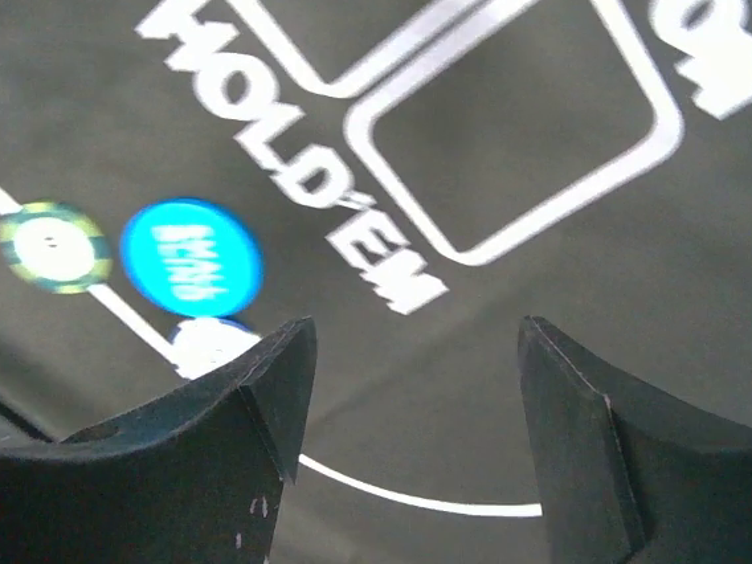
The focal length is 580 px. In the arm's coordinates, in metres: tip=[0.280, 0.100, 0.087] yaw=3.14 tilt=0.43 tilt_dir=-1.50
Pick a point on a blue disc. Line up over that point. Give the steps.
Blue disc: at (189, 249)
Where the gripper would land: (422, 220)
Gap right in the image ≈ -0.089 m
Gap up in the image ≈ -0.012 m
Image right, in the arm's axes = (cos(yaw), sin(yaw)) = (cos(3.14), sin(3.14)) = (-1.000, 0.002)
Image up, in the arm's axes = (-sin(yaw), cos(yaw)) = (-0.002, -1.000)
Move = gap right × image right + gap up × image up = -0.089 × (-1.000, 0.002) + (-0.012) × (-0.002, -1.000) = (0.089, 0.012) m
New position = tip + move = (0.280, 0.100) + (0.089, 0.012) = (0.369, 0.112) m
Distance to move = √(0.089² + 0.012²) = 0.090 m
Lined up already (within 0.02 m)? 0.090 ≥ 0.02, so no
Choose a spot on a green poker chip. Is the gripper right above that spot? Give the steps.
Green poker chip: at (53, 245)
Where the gripper would land: (422, 220)
Gap right in the image ≈ -0.144 m
Gap up in the image ≈ -0.012 m
Image right, in the arm's axes = (cos(yaw), sin(yaw)) = (cos(3.14), sin(3.14)) = (-1.000, 0.002)
Image up, in the arm's axes = (-sin(yaw), cos(yaw)) = (-0.002, -1.000)
Move = gap right × image right + gap up × image up = -0.144 × (-1.000, 0.002) + (-0.012) × (-0.002, -1.000) = (0.144, 0.012) m
New position = tip + move = (0.280, 0.100) + (0.144, 0.012) = (0.424, 0.112) m
Distance to move = √(0.144² + 0.012²) = 0.144 m
Lined up (within 0.02 m)? 0.144 ≥ 0.02, so no
